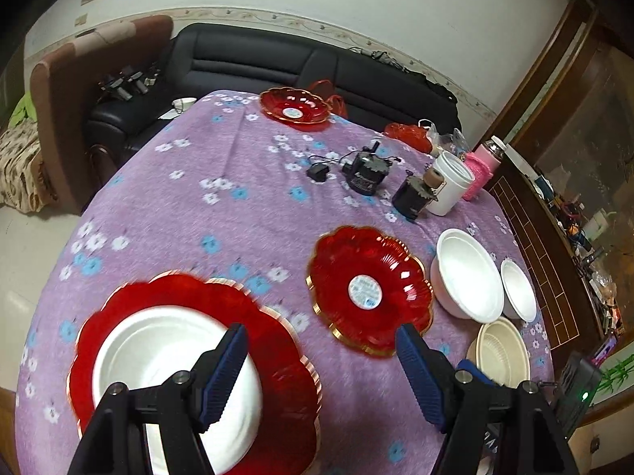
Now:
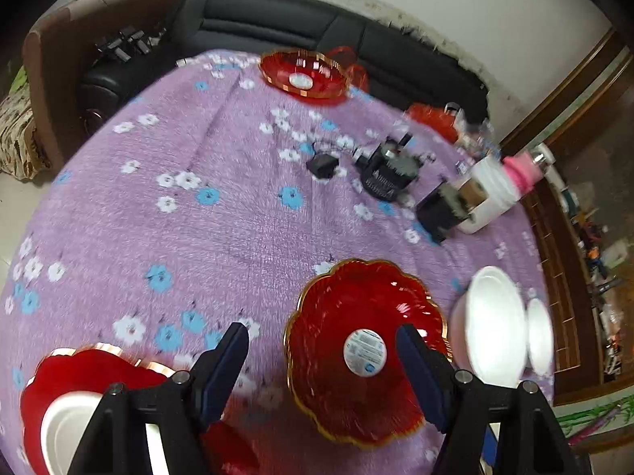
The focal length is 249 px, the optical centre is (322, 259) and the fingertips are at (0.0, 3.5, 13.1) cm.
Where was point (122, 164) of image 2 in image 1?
[170, 172]
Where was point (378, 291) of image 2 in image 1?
[368, 249]
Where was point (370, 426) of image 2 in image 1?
[378, 340]
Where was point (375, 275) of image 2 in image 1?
[364, 237]
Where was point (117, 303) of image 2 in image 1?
[177, 262]
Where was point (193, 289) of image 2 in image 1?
[237, 250]
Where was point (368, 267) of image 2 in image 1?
[359, 231]
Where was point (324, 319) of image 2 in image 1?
[332, 267]
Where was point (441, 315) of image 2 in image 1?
[421, 266]
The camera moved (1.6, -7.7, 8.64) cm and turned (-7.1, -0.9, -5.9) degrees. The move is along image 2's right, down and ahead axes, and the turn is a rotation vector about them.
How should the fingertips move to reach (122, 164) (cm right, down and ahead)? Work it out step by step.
Same point in image 1: (170, 172)
Lens distortion: too large to triangulate
Depth by eye ≈ 18.3 cm
Right of the camera ≈ -21.0 cm
Down from the camera ≈ -10.0 cm
From the fingertips = (right, down, depth) - fingertips = (-21.0, -10.0, 18.3) - (0.0, 3.5, 13.1) = (-21.0, -13.5, 5.2) cm
Between the fingers? no
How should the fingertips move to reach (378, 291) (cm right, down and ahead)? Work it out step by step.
Same point in image 1: (368, 249)
Lens distortion: small
With the camera's turn undone = (368, 249) rotated by (7.1, 0.9, 5.9) degrees = (375, 223)
Shift in y = 223 - 291 = -68 px
Pixels from centre = 223 - 259 = -36 px
Depth = (focal length · move down - pixels from centre · move ahead) / shift = (249 · (-7.7) - (-36) · 8.64) / (-68) = (-1917.3 - (-311.04)) / (-68) = -1606.26 / (-68) = 23.6 cm
Right of the camera = (x - centre x) · depth / focal length = (378 - 322) · 23.6 / 249 = 5.3 cm
Down from the camera = (y - centre y) · depth / focal length = (291 - 259) · 23.6 / 249 = 3.0 cm
From the fingertips = (right, down, depth) - fingertips = (5.3, 3.0, 23.6) - (0.0, 3.5, 13.1) = (5.3, -0.5, 10.5) cm
Between the fingers? no
